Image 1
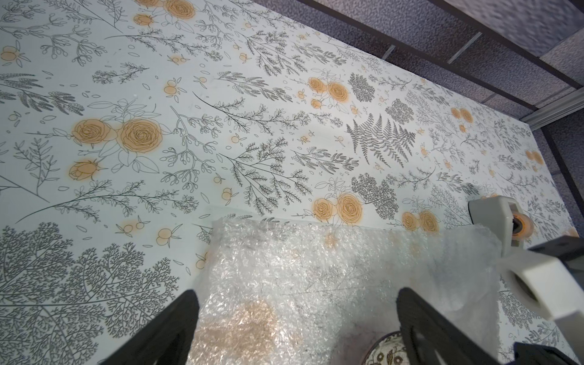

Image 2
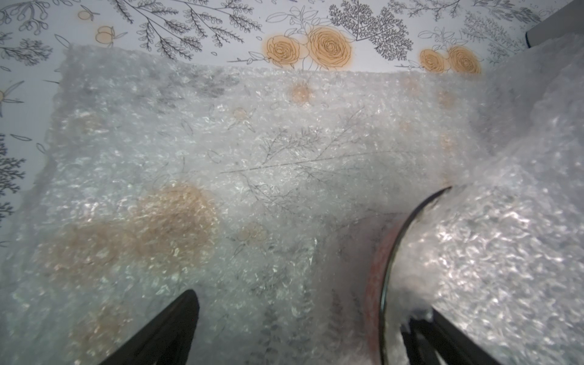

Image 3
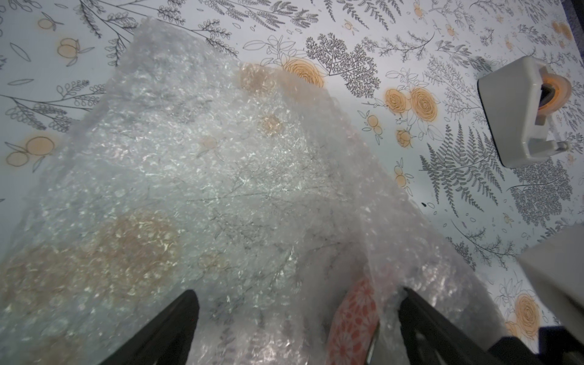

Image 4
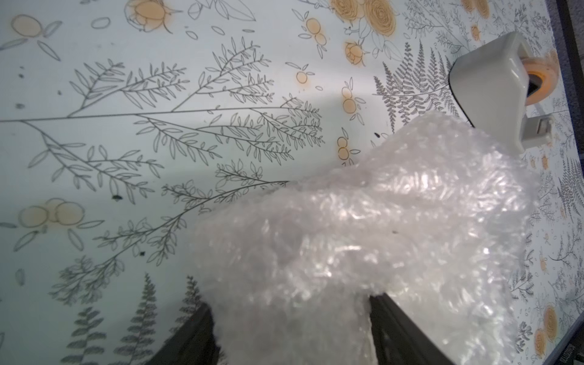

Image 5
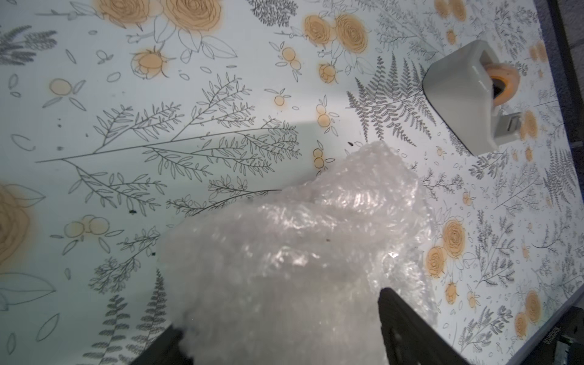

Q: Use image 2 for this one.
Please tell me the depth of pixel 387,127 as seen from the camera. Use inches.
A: 7 inches
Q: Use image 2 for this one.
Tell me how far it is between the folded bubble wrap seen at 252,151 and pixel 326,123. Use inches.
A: 2 inches
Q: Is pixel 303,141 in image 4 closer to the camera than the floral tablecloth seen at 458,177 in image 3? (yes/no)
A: yes
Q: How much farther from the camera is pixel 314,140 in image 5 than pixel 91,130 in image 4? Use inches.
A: 3 inches
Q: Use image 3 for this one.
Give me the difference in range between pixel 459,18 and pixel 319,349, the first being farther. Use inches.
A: 6 inches
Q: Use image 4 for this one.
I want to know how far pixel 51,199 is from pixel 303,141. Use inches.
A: 5 inches
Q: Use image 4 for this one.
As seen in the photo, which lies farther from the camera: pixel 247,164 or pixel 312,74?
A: pixel 312,74
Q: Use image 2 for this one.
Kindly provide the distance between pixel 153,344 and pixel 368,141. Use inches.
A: 6 inches
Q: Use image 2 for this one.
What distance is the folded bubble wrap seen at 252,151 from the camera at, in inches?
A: 5 inches
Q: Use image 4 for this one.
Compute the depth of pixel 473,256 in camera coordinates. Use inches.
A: 4 inches
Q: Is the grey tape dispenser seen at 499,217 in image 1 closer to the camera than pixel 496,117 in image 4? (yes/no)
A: no
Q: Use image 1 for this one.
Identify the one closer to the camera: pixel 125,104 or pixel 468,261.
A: pixel 125,104
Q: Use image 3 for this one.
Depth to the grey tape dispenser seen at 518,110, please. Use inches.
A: 9 inches
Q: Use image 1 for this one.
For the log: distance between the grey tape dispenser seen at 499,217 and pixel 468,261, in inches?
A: 3 inches
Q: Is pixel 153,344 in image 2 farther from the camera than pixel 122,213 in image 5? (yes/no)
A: no
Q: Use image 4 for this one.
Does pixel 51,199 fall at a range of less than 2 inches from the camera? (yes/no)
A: no
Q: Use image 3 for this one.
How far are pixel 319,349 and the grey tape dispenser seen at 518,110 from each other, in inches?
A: 13 inches
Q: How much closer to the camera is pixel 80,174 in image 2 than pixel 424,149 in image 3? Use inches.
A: 4 inches
